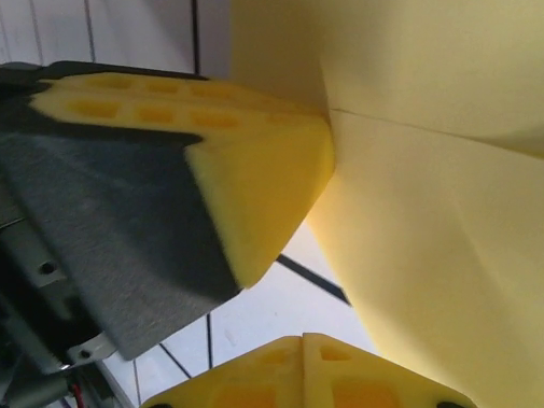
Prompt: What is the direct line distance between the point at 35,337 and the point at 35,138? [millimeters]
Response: 51 millimeters

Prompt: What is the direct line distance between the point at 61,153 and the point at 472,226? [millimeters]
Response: 77 millimeters

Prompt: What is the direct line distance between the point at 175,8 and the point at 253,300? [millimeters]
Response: 106 millimeters

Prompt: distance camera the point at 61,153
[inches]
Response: 2.8 inches

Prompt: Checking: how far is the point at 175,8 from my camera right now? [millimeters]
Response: 148 millimeters

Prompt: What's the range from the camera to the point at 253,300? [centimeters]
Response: 15.4 centimeters

